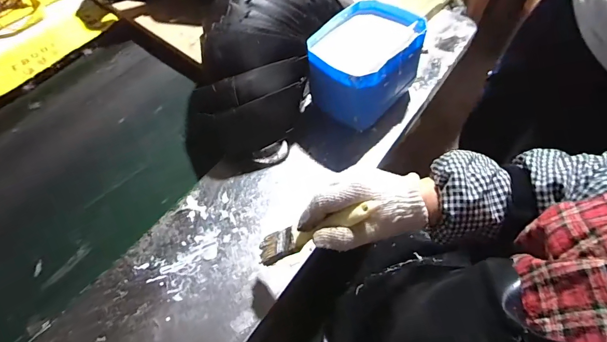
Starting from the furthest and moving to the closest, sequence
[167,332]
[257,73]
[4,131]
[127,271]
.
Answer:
[4,131]
[257,73]
[127,271]
[167,332]

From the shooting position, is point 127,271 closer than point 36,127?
Yes

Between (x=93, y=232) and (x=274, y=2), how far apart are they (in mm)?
478

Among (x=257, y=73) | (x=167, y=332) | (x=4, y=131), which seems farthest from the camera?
(x=4, y=131)

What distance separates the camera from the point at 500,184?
0.343 m

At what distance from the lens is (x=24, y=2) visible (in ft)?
2.667

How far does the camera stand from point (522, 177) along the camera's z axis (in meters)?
0.346

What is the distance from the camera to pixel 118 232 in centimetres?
54.3

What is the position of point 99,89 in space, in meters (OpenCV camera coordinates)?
(-0.416, -0.166, 0.698)

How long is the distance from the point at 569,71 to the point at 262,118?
1.842ft

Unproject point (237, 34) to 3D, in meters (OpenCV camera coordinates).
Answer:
(-0.106, -0.217, 0.545)

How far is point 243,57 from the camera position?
0.560 metres

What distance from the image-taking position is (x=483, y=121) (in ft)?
2.923

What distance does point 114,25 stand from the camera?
788 mm

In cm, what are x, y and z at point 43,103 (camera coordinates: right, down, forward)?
(-51.6, -13.5, 67.9)

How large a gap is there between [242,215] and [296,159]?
0.416 ft

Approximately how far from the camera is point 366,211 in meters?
0.326

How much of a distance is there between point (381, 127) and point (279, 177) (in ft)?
0.672

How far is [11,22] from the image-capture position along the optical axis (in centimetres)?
77.6

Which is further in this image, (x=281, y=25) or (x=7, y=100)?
(x=7, y=100)

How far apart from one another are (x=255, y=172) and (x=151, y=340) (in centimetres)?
27.1

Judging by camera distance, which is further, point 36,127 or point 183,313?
point 36,127

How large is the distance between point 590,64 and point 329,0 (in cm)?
46.1
